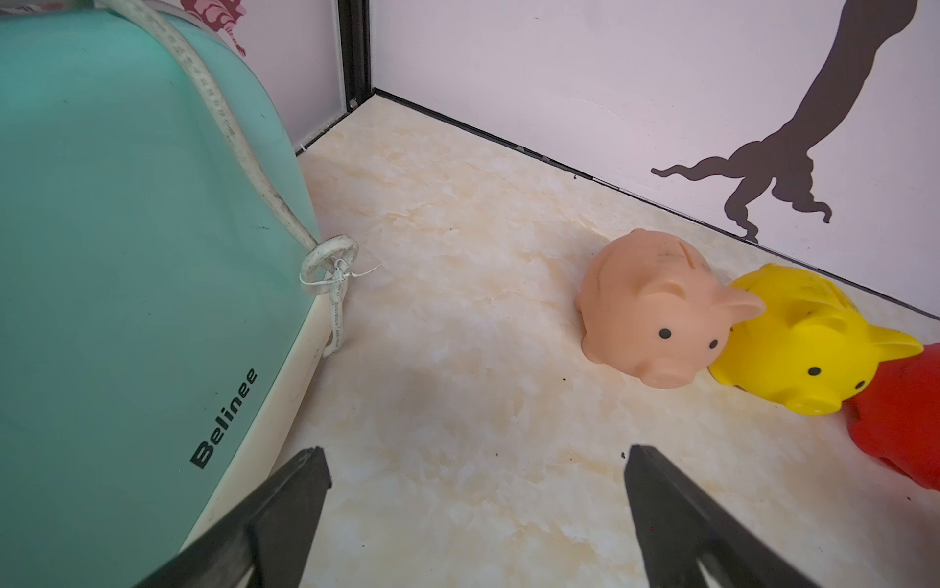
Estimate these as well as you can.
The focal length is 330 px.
Say how far the tool tip is from the yellow piggy bank. [mm]

~292 millimeters

